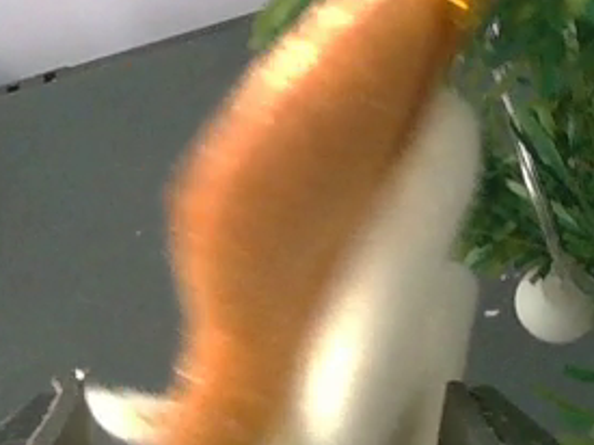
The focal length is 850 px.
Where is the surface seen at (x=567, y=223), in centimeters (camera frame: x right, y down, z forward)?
(4.8, 0.0, 15.4)

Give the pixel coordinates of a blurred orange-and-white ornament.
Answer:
(314,245)

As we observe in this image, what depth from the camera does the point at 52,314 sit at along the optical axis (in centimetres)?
45.0

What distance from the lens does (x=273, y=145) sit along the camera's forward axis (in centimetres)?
7.8

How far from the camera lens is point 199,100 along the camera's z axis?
1.762 ft

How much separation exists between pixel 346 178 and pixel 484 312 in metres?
0.33

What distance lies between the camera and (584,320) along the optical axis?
0.566ft

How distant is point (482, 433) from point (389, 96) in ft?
0.11

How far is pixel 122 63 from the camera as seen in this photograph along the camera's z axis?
581 millimetres

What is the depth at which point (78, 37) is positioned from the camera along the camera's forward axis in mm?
659

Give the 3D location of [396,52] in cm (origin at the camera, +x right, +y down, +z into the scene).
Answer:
(1.0, -1.7, 8.2)

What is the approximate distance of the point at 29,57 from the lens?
66.4cm

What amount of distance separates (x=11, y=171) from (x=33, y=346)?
0.14 meters

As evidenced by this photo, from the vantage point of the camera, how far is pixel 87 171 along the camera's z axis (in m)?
0.52
